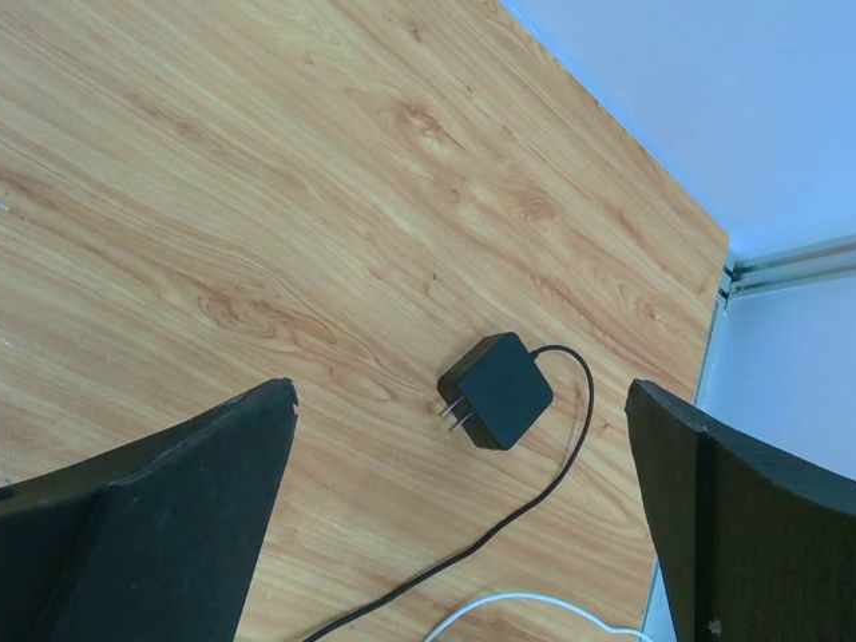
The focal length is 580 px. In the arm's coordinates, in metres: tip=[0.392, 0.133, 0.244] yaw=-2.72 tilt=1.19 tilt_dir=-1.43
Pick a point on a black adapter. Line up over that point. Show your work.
Black adapter: at (496, 391)
Where the gripper would land: (247, 426)
Error right in the picture ~ 0.151 m
Error up in the picture ~ 0.027 m
Picture right, in the arm's axes = (cos(yaw), sin(yaw)) = (cos(-2.72), sin(-2.72)) = (-0.912, -0.409)
Picture up, in the arm's axes = (-sin(yaw), cos(yaw)) = (0.409, -0.912)
Move = error right * picture right + error up * picture up = 0.151 * (-0.912, -0.409) + 0.027 * (0.409, -0.912) = (-0.127, -0.086) m
Goal = tip + move = (0.392, 0.133) + (-0.127, -0.086) = (0.265, 0.047) m
Distance to move = sqrt((-0.127)**2 + (-0.086)**2) = 0.153 m
Lined up to begin with (within 0.02 m)? 0.153 >= 0.02, so no
